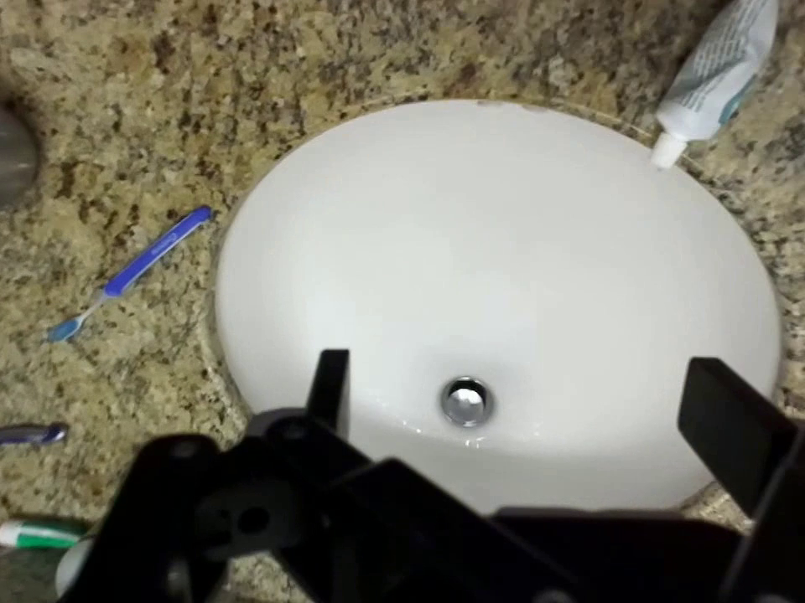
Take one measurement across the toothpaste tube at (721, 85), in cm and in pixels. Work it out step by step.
Real span ~ 3.6 cm
Endpoints: (684, 63), (742, 98)
Apparent span = sqrt((742 - 684)**2 + (98 - 63)**2) = 68 px
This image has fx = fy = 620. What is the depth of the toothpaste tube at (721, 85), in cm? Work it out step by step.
Depth = focal length * real span / apparent span = 620 * 3.6 / 68 = 32.8 cm
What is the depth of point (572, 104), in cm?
37.7
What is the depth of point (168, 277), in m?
0.483
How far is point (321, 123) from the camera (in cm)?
41.9
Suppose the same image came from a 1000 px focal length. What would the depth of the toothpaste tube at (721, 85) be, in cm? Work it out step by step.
Depth = focal length * real span / apparent span = 1000 * 3.6 / 68 = 52.9 cm
